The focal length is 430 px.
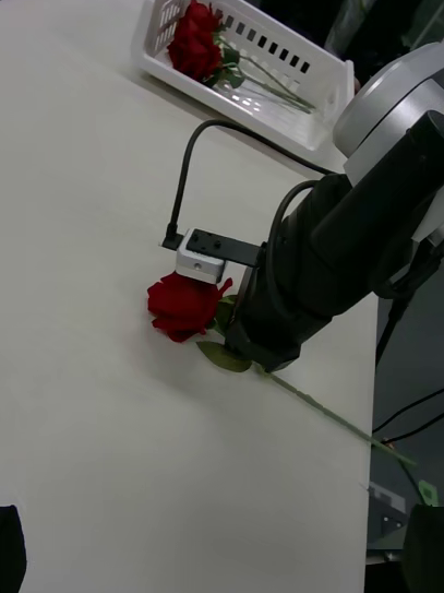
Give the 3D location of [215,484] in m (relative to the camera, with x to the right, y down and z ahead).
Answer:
(-0.006, 0.160, 0.358)

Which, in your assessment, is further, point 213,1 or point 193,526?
point 213,1

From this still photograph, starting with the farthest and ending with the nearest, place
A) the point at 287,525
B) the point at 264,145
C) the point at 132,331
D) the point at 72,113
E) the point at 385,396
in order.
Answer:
the point at 385,396, the point at 264,145, the point at 72,113, the point at 132,331, the point at 287,525

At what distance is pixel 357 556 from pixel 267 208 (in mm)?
456

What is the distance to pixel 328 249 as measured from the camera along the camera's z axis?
0.944 ft

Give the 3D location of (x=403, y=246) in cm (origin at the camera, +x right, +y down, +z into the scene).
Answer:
(11.6, -3.2, 27.7)

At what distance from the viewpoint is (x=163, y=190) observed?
0.564m

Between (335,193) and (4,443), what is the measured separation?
0.986ft

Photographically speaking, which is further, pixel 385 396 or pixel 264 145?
pixel 385 396

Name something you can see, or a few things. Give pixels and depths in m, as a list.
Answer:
- red flower (184, 304): 0.399 m

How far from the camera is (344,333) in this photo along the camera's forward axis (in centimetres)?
54.6

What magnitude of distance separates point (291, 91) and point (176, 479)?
832 millimetres

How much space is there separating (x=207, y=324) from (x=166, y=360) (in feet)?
0.179

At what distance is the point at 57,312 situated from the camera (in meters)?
0.392

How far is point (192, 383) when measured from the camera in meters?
0.408

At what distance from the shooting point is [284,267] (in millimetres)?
315

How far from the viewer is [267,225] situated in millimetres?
616

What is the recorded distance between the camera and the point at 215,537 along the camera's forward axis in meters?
0.333
